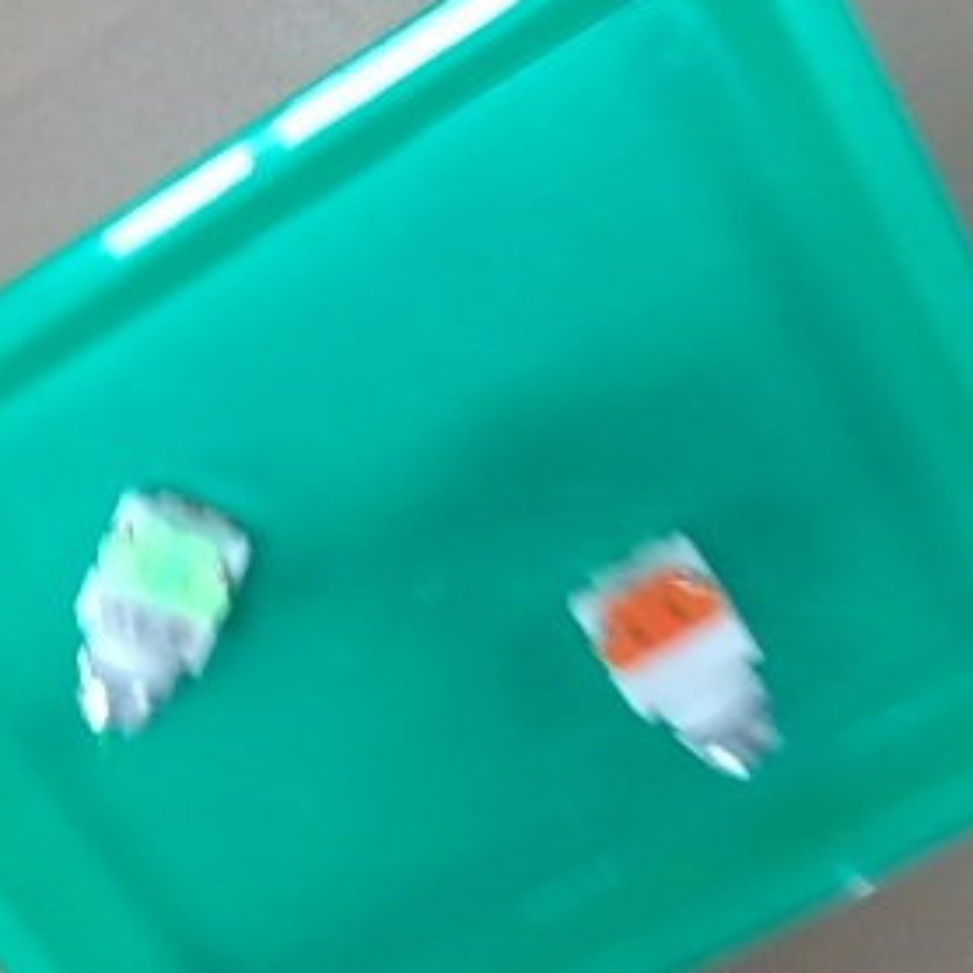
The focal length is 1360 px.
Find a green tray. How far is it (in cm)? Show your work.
Location: (600, 267)
Endpoints: (193, 166), (703, 958)
Size in the image = √((703 − 193)² + (958 − 166)²) = 942 px
Actual size ≈ 25.8 cm
Distance from the camera = focal length × actual size / size in the image = 1360 × 25.8 / 942 = 37.2 cm
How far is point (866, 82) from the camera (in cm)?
32.5
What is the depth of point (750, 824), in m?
0.397
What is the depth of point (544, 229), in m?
0.361
